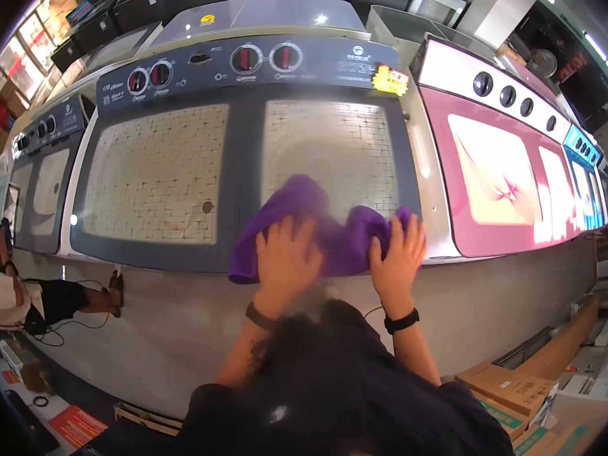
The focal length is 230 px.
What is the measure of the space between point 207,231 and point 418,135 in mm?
525

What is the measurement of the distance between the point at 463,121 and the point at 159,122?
76.1 cm

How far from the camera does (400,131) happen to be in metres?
0.47

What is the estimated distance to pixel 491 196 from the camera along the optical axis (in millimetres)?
423

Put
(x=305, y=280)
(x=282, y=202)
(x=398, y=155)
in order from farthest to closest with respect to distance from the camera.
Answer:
(x=398, y=155) → (x=282, y=202) → (x=305, y=280)

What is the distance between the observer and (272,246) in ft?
1.28

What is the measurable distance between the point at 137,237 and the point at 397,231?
0.52 meters

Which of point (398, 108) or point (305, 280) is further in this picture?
point (398, 108)

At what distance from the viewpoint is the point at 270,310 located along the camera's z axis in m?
0.36

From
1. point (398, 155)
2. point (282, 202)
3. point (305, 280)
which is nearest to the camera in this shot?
point (305, 280)

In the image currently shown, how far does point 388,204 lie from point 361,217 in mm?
75

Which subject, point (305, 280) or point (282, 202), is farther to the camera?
point (282, 202)

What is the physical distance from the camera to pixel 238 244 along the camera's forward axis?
39.1 centimetres

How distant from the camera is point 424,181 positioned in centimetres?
48.9

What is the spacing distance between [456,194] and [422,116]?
21.6cm

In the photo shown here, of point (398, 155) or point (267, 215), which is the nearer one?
point (267, 215)

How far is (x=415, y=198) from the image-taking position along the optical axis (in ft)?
1.49

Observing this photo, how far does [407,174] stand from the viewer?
1.518ft

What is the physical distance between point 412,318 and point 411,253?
0.401 ft

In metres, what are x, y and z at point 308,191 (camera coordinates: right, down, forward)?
(0.009, -0.066, 0.418)

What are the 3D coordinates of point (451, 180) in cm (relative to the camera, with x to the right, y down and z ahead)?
(32.0, -10.3, 42.6)

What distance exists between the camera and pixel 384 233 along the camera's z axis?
40.5 centimetres

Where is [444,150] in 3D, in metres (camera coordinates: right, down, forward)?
(0.317, -0.175, 0.437)
